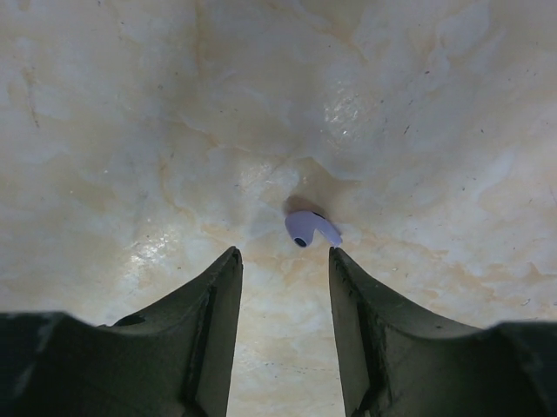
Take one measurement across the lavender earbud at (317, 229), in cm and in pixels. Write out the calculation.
Physical span ≈ 2.3 cm
Opposite edges: (287, 229), (336, 229)
Span in pixels = 336 - 287 = 49 px
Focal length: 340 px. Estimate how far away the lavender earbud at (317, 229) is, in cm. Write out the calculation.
Distance = focal length × physical span / span in pixels = 340 × 2.3 / 49 = 16.0 cm
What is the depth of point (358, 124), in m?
0.131
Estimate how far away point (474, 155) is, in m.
0.144
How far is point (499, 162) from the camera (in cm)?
14.7
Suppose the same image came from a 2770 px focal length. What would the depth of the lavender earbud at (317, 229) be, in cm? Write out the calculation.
Distance = focal length × physical span / span in pixels = 2770 × 2.3 / 49 = 130.0 cm
